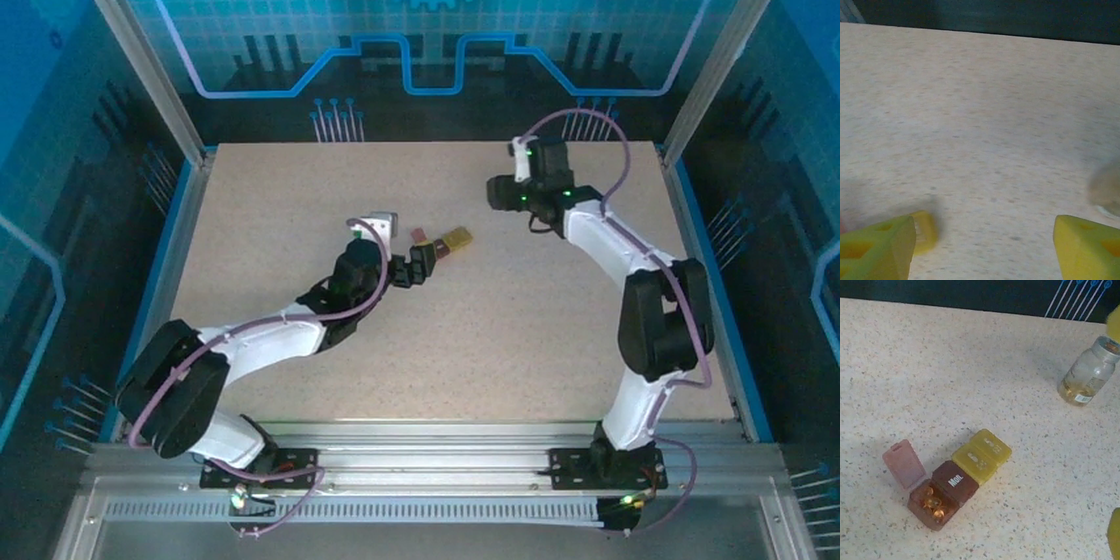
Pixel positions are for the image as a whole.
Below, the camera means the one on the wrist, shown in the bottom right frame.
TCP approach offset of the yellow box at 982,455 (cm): 18
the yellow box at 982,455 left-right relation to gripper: right
